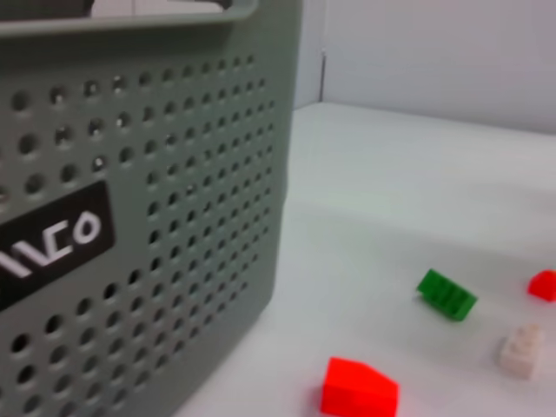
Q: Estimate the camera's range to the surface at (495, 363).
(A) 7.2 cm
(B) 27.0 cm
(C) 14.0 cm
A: (B) 27.0 cm
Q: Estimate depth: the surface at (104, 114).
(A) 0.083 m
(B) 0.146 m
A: (B) 0.146 m
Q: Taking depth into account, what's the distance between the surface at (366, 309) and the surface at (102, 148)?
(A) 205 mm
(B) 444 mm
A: (A) 205 mm
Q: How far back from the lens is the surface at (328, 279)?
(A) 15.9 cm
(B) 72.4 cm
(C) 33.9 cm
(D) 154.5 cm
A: (C) 33.9 cm
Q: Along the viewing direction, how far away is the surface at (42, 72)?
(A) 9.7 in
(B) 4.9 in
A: (B) 4.9 in
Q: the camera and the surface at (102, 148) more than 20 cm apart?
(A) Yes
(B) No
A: (B) No
